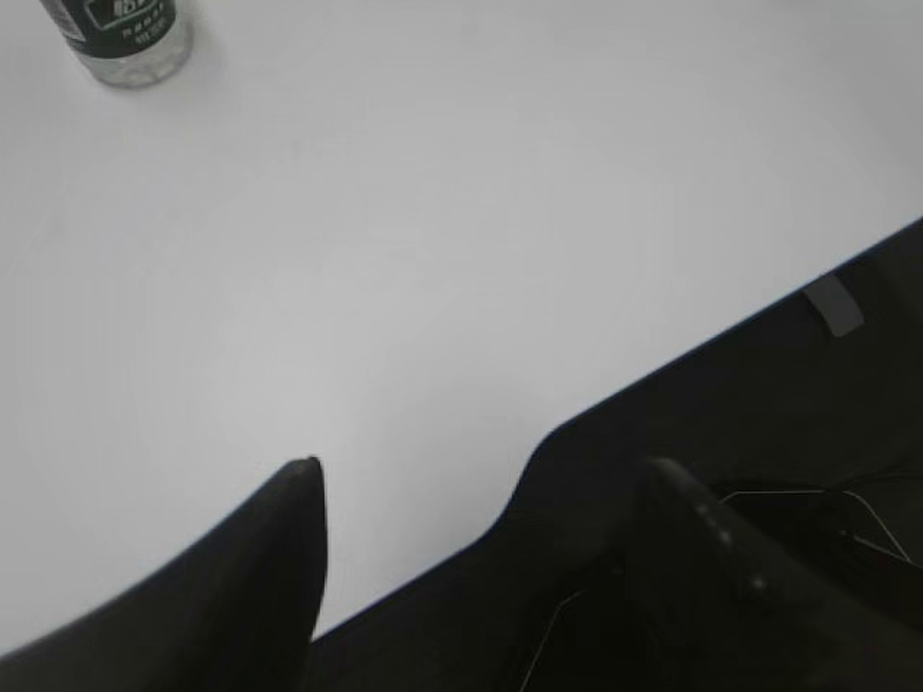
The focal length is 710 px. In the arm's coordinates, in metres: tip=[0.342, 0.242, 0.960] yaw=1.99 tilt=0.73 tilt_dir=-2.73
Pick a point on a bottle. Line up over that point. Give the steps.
Bottle: pixel (133, 43)
Where the gripper would land: (462, 567)
Offset right in the image: about -0.167 m
Offset up in the image: about 0.244 m
Image right, in the arm's axes = (cos(yaw), sin(yaw)) = (cos(1.99), sin(1.99)) = (-0.407, 0.913)
Image up, in the arm's axes = (-sin(yaw), cos(yaw)) = (-0.913, -0.407)
Move = offset right * image right + offset up * image up = -0.167 * (-0.407, 0.913) + 0.244 * (-0.913, -0.407) = (-0.155, -0.252) m
New position = tip + move = (0.342, 0.242) + (-0.155, -0.252) = (0.187, -0.010) m
Distance to move = sqrt((-0.155)^2 + (-0.252)^2) = 0.296 m
Lined up already (within 0.02 m)? 0.296 >= 0.02, so no
